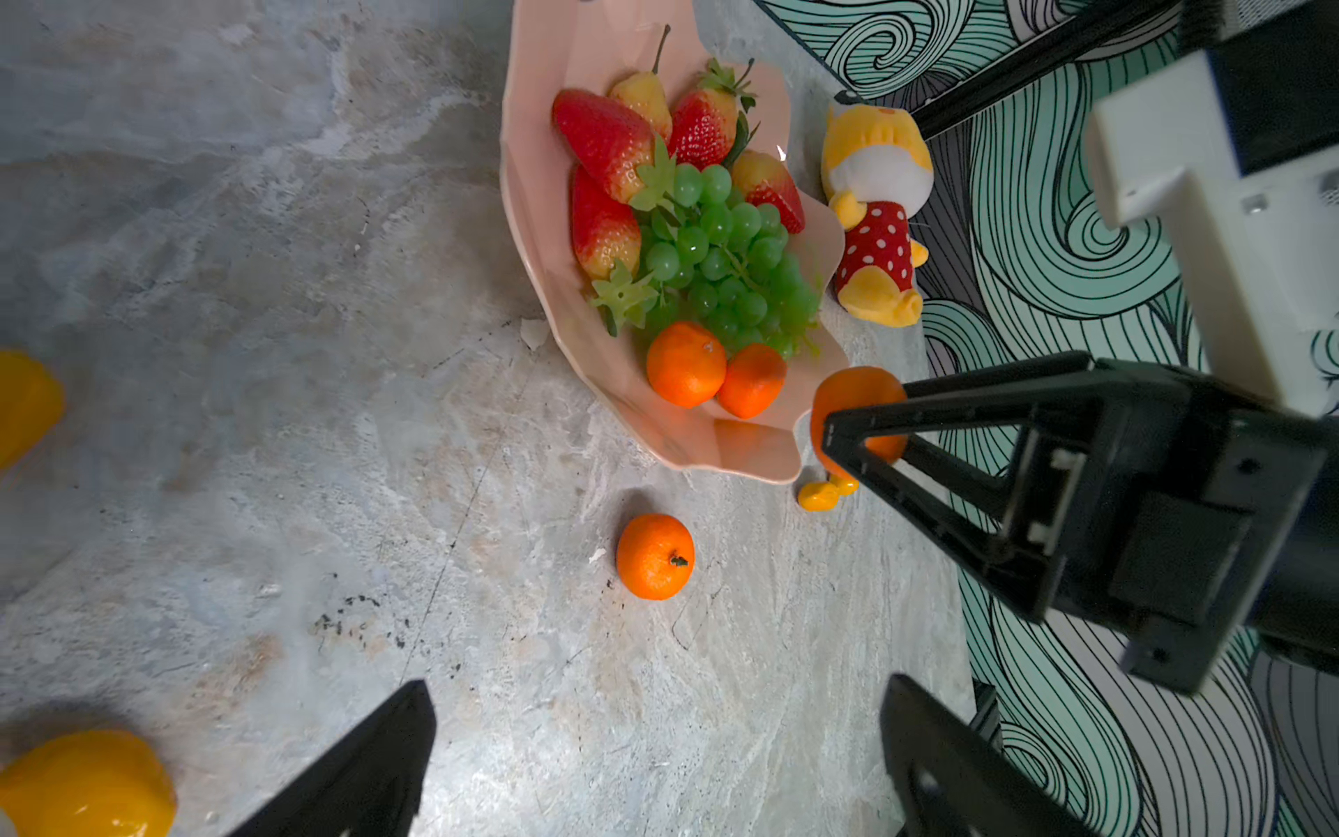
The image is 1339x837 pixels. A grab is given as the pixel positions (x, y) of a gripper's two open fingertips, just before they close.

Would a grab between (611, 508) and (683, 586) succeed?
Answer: Yes

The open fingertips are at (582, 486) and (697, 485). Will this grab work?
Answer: No

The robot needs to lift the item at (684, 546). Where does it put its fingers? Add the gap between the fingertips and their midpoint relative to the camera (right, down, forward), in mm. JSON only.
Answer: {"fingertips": [[640, 620], [651, 494]], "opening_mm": 62, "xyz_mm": [-7, 64, 256]}

